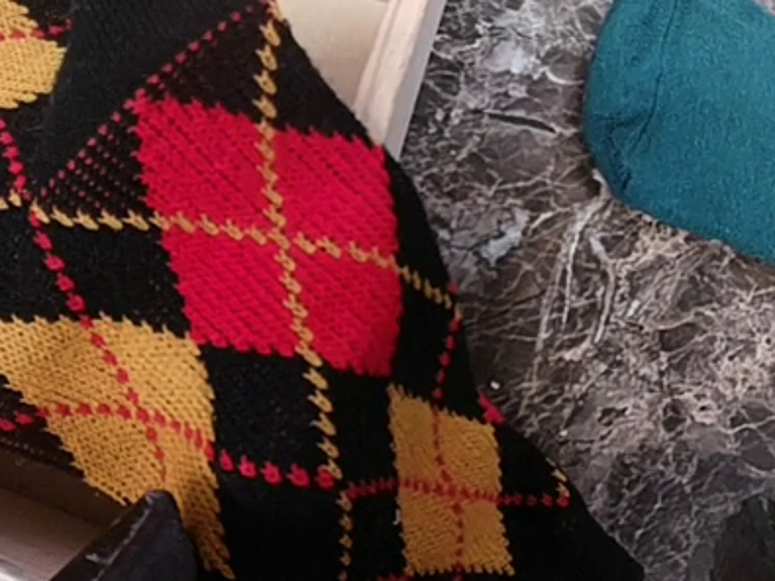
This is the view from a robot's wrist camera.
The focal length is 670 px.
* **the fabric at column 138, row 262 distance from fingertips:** 0.055 metres.
